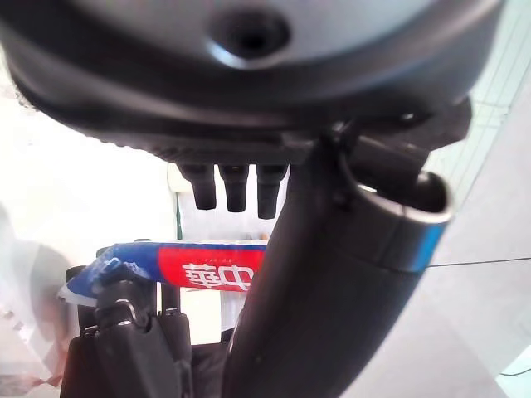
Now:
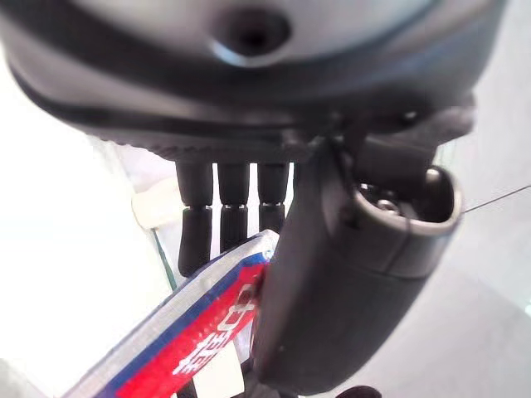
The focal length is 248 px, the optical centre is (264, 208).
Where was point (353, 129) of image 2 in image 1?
on the gripper
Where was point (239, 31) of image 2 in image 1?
on the gripper
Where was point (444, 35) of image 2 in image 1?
on the gripper
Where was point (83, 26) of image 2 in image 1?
on the gripper
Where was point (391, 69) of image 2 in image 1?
on the gripper
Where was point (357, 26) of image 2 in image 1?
on the gripper
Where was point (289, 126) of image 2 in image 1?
on the gripper
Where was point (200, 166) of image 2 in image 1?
on the gripper
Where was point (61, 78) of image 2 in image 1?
on the gripper
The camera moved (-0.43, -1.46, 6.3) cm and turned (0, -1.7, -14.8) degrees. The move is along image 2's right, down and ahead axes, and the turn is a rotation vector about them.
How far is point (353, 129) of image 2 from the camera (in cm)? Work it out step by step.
In image 1: it moves with the camera, so can't triangulate
Estimated depth ≈ 5.5 cm
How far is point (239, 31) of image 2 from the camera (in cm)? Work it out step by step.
In image 1: it moves with the camera, so can't triangulate
Estimated depth ≈ 3.9 cm
